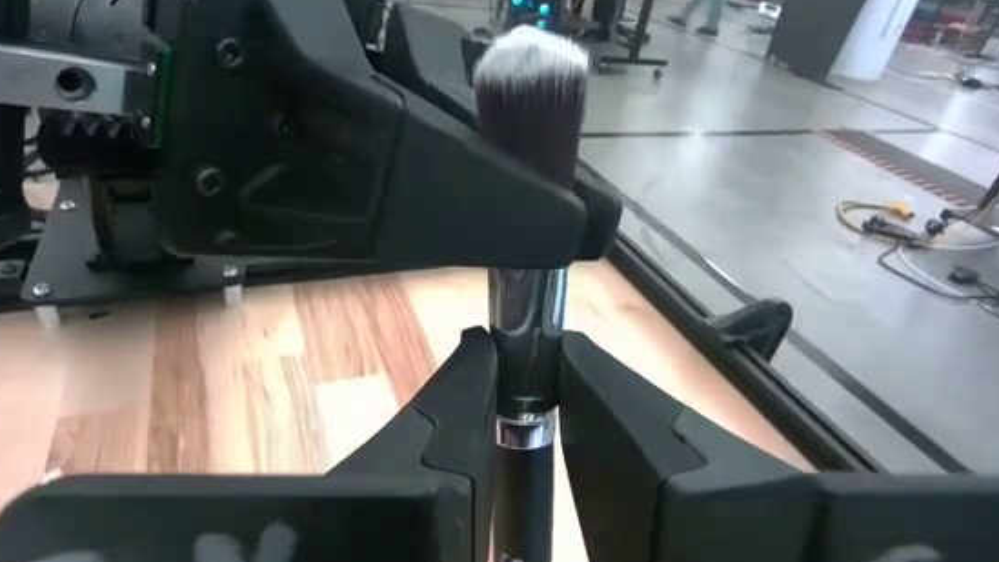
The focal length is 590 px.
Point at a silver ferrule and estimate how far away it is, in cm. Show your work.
Location: (526, 291)
Edge pixels: (527, 270), (527, 411)
Apparent size = 411 - 270 = 141 px
Real size ≈ 2.4 cm
Depth = focal length * real size / apparent size = 590 * 2.4 / 141 = 10.0 cm
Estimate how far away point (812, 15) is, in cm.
482.2
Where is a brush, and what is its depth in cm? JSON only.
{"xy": [530, 80], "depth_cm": 8.8}
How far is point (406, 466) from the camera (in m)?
0.061
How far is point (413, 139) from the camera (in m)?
0.089
